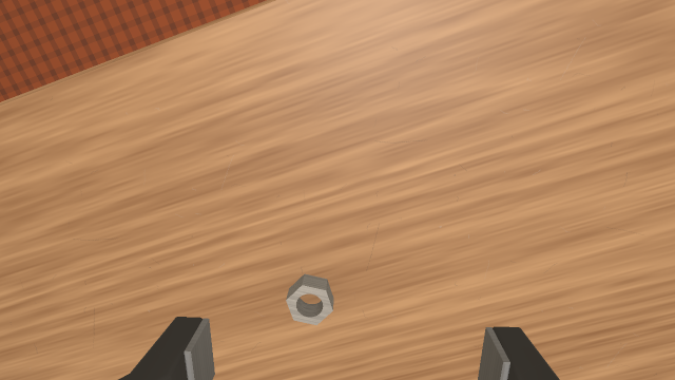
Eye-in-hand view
Between the surface at 470,273 and the nut @ 306,308, what's the distance (cm)? Reply in plain English.
=> Around 10.6 cm.
Give the depth of the nut @ 306,308 relative to the camera. Give it in cm. Reply in plain English.
=> Close to 24.8 cm.
what's the real distance the surface at 397,74 to the surface at 11,39
Give it in cm. Reply in plain English.
=> I'd say 117.4 cm.
Report the depth value at the surface at 11,39. Give it in cm. Reply in plain English.
=> It's about 96.6 cm away.
Please compare the surface at 397,74 and the surface at 110,260 and say which is nearer to the camera. Reply in plain English.
=> Should be the surface at 397,74.
What is the distance between the camera and the surface at 104,213 (cm)? Reply in plain English.
=> Around 23.8 cm.
Range to the surface at 341,129 (cm)? Reply in plain English.
=> Looks like 21.8 cm.
Tell me if the surface at 470,273 is beyond 40 cm from the camera. Return a boolean.
=> False
